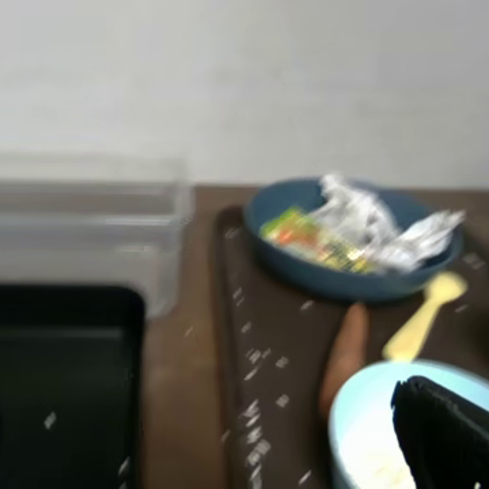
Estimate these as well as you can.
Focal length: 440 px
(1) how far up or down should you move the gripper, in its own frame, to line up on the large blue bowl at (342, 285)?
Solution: The TCP, moving up or down in the gripper frame to center on the large blue bowl at (342, 285), needs to go 0.121 meters down.
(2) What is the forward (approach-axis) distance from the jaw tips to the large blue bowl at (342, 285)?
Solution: The gripper's remaining advance to be level with the large blue bowl at (342, 285) is 0.246 meters.
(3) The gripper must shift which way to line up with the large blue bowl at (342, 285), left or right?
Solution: In the photo, the large blue bowl at (342, 285) is found to the right of the gripper.
